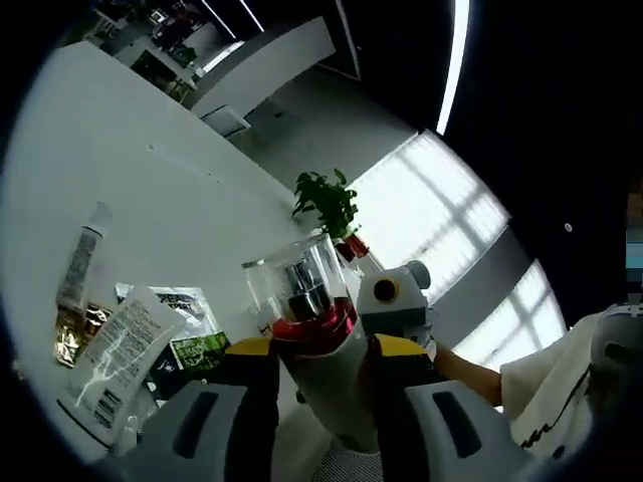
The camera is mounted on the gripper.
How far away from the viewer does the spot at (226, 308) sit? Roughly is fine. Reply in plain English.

Depth: 10 inches.

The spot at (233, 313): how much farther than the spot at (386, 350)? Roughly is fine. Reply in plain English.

Around 7 inches, I think.

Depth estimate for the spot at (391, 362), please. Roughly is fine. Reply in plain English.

Approximately 3 inches.

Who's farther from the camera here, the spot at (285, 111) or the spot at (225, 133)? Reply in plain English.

The spot at (285, 111) sits farther back.

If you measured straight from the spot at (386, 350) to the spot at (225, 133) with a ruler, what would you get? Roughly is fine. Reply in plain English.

About 59 inches, straight-line.

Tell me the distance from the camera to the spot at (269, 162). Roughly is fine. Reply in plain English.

The spot at (269, 162) sits about 112 inches away.

